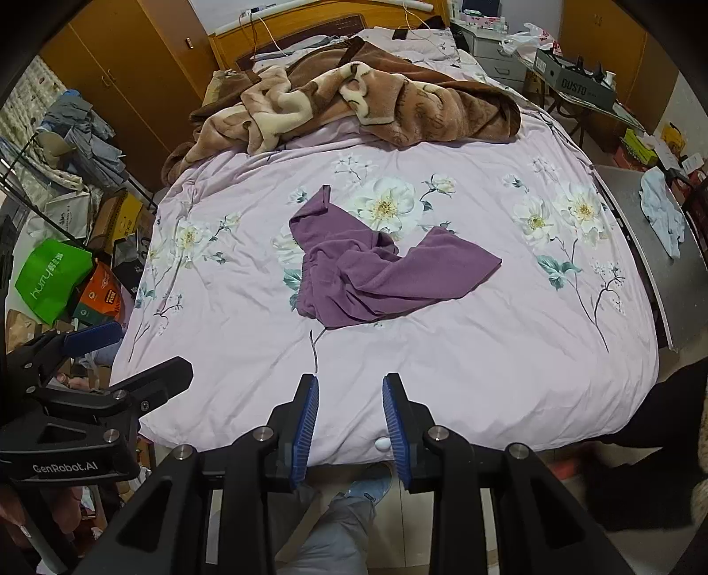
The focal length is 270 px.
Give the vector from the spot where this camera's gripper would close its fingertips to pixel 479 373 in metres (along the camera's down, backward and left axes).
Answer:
(0.070, -0.290, -0.214)

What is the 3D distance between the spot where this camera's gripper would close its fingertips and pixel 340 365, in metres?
0.363

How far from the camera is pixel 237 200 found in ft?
2.473

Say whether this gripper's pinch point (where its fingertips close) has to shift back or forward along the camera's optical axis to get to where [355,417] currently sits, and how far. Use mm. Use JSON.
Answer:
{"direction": "forward", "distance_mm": 280}

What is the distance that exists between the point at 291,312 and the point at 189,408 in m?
0.314

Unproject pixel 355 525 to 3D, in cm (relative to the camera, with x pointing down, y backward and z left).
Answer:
(48.6, -48.0, -0.9)

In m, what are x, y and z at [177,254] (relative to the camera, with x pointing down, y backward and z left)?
(-0.174, -0.715, 0.537)

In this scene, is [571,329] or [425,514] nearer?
[571,329]

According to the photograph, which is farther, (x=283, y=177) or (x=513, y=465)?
(x=283, y=177)

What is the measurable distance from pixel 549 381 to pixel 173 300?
36.34 inches

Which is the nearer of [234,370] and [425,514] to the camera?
[234,370]

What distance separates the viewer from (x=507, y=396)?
15.08 inches

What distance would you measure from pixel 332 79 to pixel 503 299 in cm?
72.5

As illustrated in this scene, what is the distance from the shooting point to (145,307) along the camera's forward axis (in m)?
0.682

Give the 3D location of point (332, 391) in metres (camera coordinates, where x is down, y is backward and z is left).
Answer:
(0.137, -0.453, 0.031)

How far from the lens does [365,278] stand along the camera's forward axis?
19.67 inches

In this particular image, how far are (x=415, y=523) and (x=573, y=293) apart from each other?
2.867 ft

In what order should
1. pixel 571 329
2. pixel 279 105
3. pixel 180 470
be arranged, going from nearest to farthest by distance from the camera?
pixel 180 470 < pixel 571 329 < pixel 279 105

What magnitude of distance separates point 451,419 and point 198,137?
119.1cm

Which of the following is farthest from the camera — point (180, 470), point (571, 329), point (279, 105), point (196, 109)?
point (196, 109)

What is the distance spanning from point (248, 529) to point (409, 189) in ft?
2.349

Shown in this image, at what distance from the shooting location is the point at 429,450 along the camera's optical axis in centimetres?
7.8

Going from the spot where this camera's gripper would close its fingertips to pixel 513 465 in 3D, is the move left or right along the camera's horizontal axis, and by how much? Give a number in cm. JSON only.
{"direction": "right", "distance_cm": 4.7}

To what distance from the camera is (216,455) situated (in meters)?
0.073

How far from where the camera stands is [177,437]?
0.462 meters

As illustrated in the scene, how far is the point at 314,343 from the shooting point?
529mm

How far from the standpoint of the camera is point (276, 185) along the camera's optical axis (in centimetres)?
73.2
